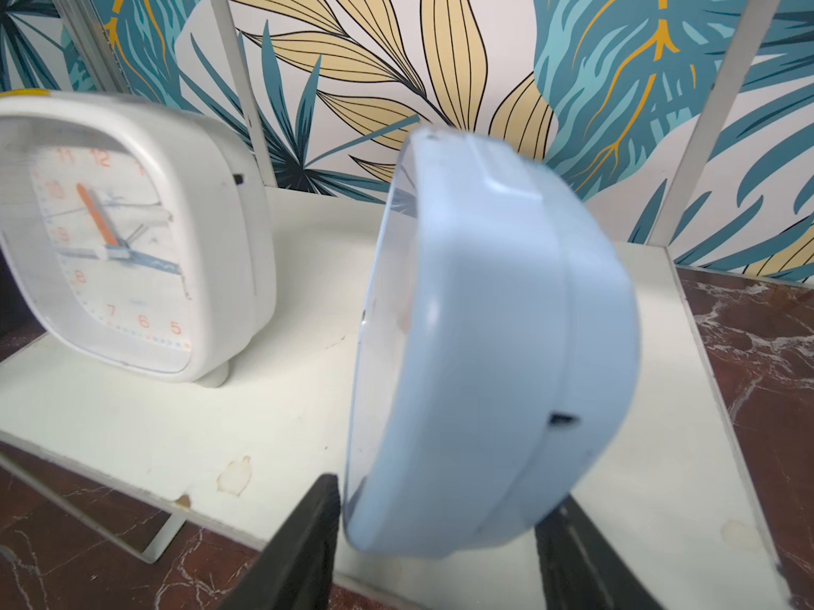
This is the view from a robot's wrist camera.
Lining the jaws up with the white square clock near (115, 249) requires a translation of 11.7 centimeters to the left and 4.1 centimeters up.
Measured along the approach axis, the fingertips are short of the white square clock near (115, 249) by 5.8 centimeters.
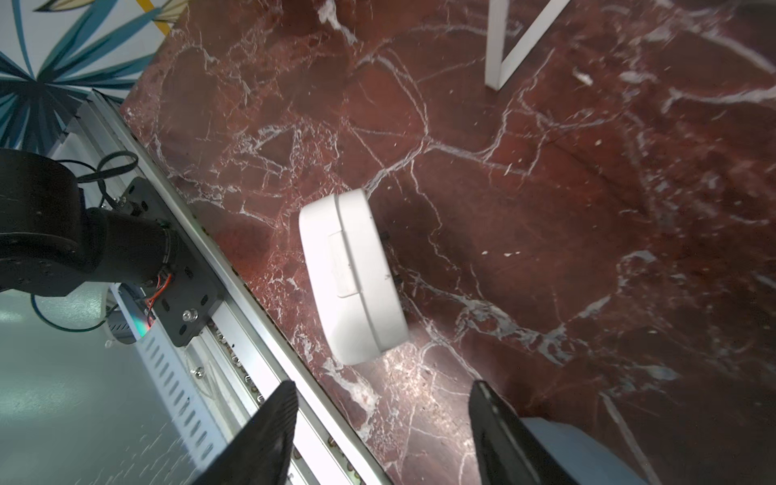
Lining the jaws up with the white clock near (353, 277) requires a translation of 1.5 centimeters to the left and 1.4 centimeters up.
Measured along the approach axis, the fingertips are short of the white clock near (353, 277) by 4.7 centimeters.
